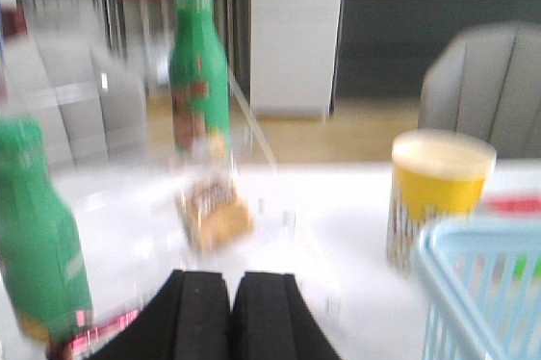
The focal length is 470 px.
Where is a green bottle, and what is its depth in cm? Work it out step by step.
Location: (37, 247)
Endpoints: (5, 120), (60, 339)
Size in pixels = √((60 - 5)² + (339 - 120)²) = 226 px
Real size ≈ 18.8 cm
Depth = focal length × real size / size in pixels = 470 × 18.8 / 226 = 39.1 cm
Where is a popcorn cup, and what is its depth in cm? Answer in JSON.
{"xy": [441, 167], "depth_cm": 56.9}
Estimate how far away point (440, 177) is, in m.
0.552
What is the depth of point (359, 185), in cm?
88.5
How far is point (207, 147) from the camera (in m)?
0.533
